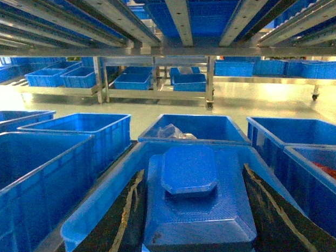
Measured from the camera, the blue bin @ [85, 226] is 306 millimetres away.
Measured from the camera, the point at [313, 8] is 477 millimetres away.
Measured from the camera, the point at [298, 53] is 884 millimetres away.
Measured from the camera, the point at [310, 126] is 1017 millimetres away.
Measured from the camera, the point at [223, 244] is 68 millimetres away.
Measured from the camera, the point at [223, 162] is 93 millimetres away.
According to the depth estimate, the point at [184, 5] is 431 millimetres from the camera.
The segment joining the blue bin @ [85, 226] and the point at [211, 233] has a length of 293 millimetres.
